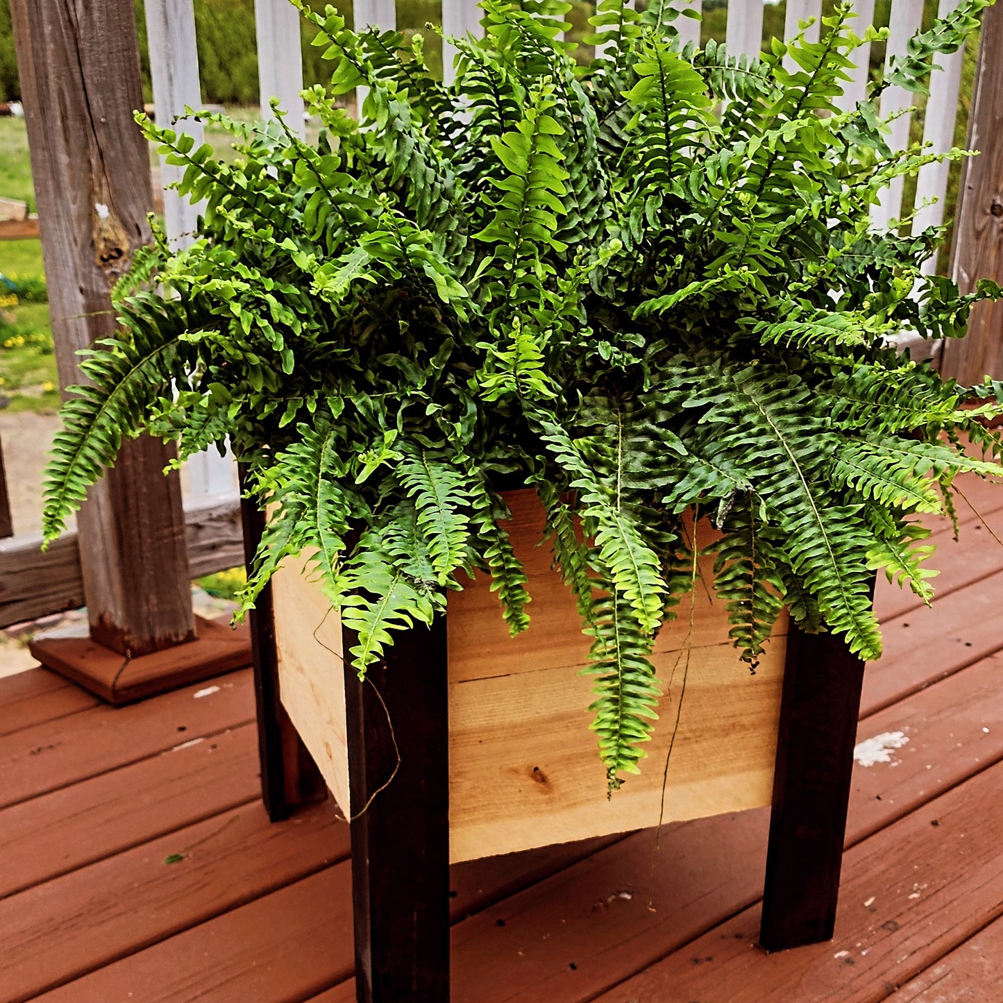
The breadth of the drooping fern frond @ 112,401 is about 0.07 metres.
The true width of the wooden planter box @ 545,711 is 0.32 metres.
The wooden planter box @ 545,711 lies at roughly 1.49 metres from the camera.
